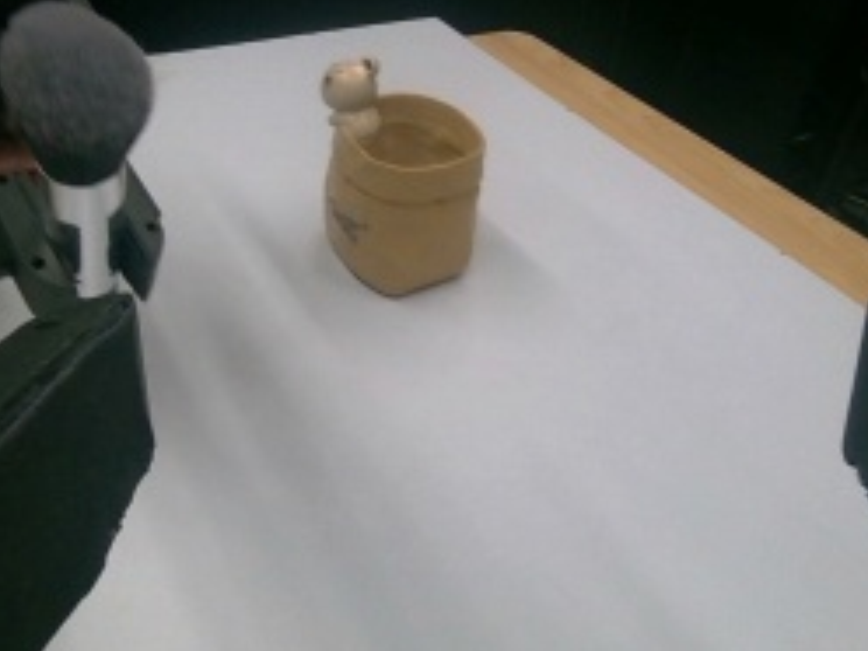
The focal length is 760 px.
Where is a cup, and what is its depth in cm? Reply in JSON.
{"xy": [404, 197], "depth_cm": 34.9}
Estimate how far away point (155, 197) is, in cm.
43.8
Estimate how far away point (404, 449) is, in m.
0.313
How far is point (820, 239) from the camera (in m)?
0.494
